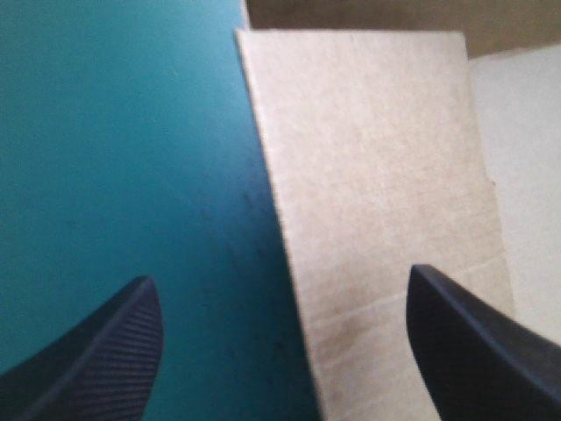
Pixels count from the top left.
Q: please estimate depth for the point at 403,338
Measure in meters.
A: ~0.135 meters
Q: camera to the point at 105,283 distance pls
Measure in meters.
A: ~0.256 meters
Q: Tell which is farther away: the point at 53,346 or the point at 35,28.
A: the point at 35,28
